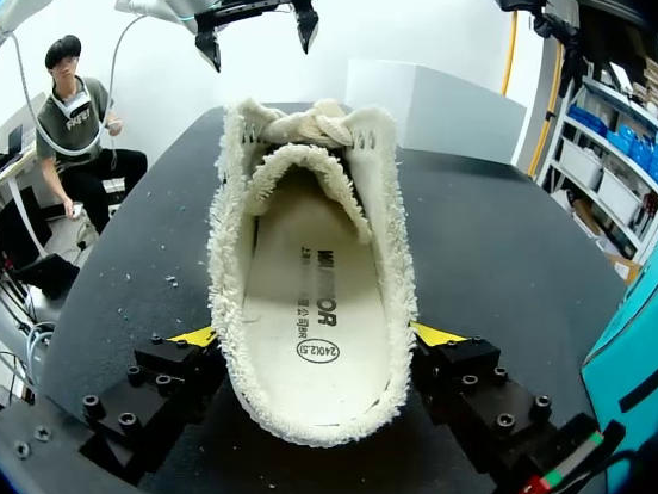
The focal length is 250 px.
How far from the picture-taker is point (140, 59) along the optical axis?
0.851 m

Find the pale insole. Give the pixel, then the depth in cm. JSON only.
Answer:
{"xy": [312, 300], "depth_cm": 11.7}

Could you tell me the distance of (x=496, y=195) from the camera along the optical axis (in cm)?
28.9

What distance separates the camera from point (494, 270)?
17.5 cm

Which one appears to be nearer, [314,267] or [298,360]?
[298,360]

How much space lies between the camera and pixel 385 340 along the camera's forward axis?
0.325ft

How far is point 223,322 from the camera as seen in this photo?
0.076m

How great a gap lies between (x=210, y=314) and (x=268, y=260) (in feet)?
0.153

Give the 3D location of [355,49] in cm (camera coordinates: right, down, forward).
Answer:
(17.1, -115.1, 112.9)

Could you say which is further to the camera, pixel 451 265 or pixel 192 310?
pixel 451 265

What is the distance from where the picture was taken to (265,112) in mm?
130

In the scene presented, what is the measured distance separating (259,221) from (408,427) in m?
0.142

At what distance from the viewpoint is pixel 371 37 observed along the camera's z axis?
1082mm

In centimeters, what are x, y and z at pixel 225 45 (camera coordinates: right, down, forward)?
(-56.6, -112.2, 97.6)

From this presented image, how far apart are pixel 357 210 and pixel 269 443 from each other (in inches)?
4.77

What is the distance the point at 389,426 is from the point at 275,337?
68 mm

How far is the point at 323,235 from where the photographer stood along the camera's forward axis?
0.148 meters

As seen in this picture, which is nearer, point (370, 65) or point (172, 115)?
point (370, 65)
